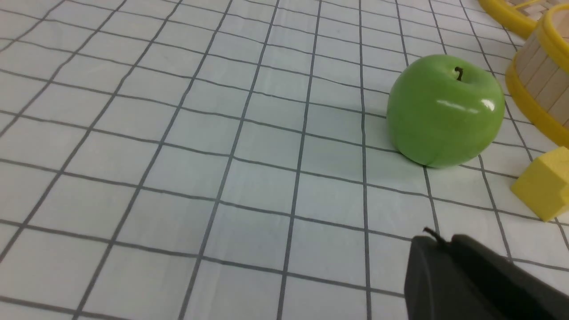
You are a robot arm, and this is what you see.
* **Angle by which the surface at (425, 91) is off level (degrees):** 54 deg
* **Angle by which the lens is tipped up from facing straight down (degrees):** 45 deg
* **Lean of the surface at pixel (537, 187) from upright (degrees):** 1 deg
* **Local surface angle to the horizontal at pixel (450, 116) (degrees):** 66 deg
